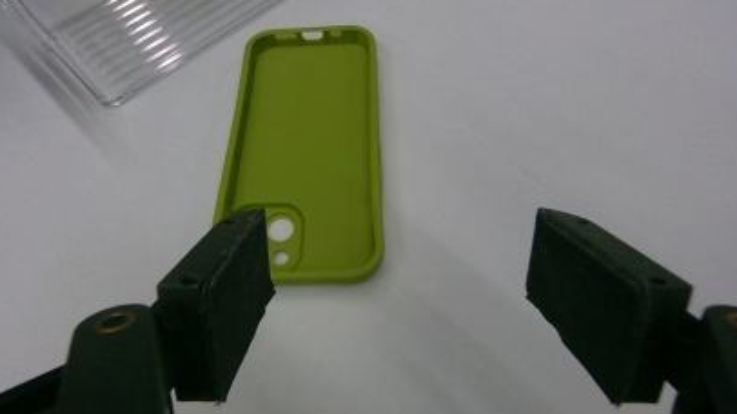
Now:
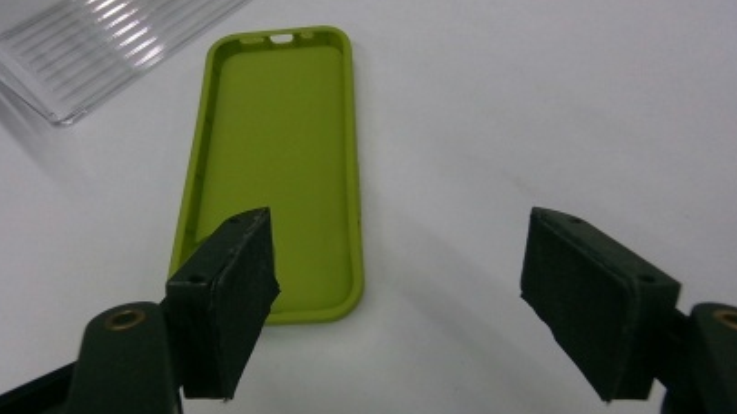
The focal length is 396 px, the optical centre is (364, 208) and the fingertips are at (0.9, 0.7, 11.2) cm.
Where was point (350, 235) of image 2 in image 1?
[373, 207]
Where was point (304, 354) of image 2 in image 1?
[321, 315]
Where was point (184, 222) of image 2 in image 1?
[223, 194]
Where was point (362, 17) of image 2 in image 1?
[385, 16]
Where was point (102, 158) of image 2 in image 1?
[148, 136]
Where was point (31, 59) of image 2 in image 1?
[85, 46]
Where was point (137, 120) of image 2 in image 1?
[179, 104]
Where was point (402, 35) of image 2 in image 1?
[422, 36]
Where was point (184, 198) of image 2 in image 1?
[224, 173]
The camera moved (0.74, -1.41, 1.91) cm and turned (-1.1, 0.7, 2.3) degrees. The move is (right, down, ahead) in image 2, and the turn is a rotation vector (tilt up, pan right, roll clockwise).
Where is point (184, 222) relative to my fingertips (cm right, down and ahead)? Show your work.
Same point in image 1: (223, 194)
Lens distortion: small
Corrected for the turn = (223, 194) rotated by (1.1, -0.7, -2.3) degrees = (217, 192)
Shift in x = 217 - 184 = 33 px
Pixels from centre = 217 - 364 = -147 px
Depth = (focal length * move right - pixels from centre * move ahead) / shift = (396 * 0.74 - (-147) * 1.91) / 33 = (293.04 - (-280.77)) / 33 = 573.81 / 33 = 17.4 cm
Right of the camera = (x - centre x) * depth / focal length = (184 - 364) * 17.4 / 396 = -7.9 cm
Down from the camera = (y - centre y) * depth / focal length = (222 - 208) * 17.4 / 396 = 0.6 cm
From the fingertips = (right, down, depth) - fingertips = (-7.9, 0.6, 17.4) - (0.9, 0.7, 11.2) = (-8.8, -0.1, 6.2) cm
Between the fingers? no
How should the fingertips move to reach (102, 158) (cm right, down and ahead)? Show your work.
Same point in image 1: (148, 136)
Lens distortion: small
Corrected for the turn = (148, 136) rotated by (1.1, -0.7, -2.3) degrees = (138, 137)
Shift in x = 138 - 102 = 36 px
Pixels from centre = 138 - 364 = -226 px
Depth = (focal length * move right - pixels from centre * move ahead) / shift = (396 * 0.74 - (-226) * 1.91) / 36 = (293.04 - (-431.66)) / 36 = 724.7 / 36 = 20.1 cm
Right of the camera = (x - centre x) * depth / focal length = (102 - 364) * 20.1 / 396 = -13.3 cm
Down from the camera = (y - centre y) * depth / focal length = (158 - 208) * 20.1 / 396 = -2.5 cm
From the fingertips = (right, down, depth) - fingertips = (-13.3, -2.5, 20.1) - (0.9, 0.7, 11.2) = (-14.2, -3.2, 8.9) cm
Between the fingers? no
